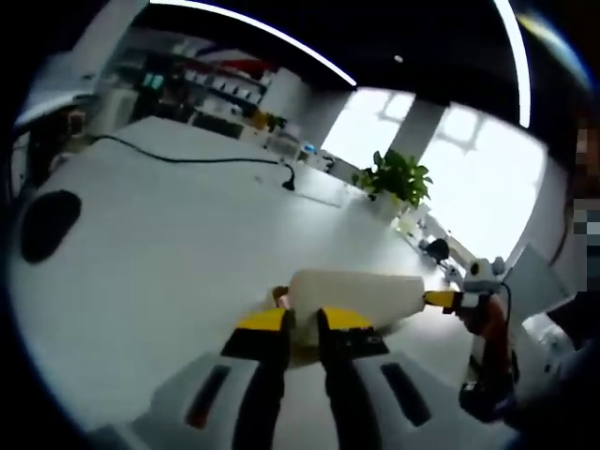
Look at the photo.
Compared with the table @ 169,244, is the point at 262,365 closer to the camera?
yes
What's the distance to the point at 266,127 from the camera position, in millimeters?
2751
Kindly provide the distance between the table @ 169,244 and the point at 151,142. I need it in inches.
15.6
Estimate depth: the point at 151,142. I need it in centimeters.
35.7
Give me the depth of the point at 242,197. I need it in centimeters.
34.9
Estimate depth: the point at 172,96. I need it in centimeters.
282.3
